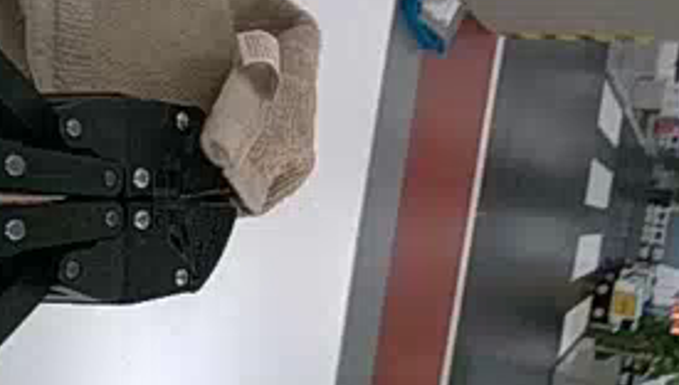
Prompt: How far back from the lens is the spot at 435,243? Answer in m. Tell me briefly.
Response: About 2.65 metres from the camera.

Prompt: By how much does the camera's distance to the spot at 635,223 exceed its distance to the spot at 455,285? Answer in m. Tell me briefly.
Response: Something like 8.47 metres.

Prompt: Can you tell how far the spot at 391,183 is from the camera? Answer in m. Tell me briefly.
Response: Roughly 2.19 metres.

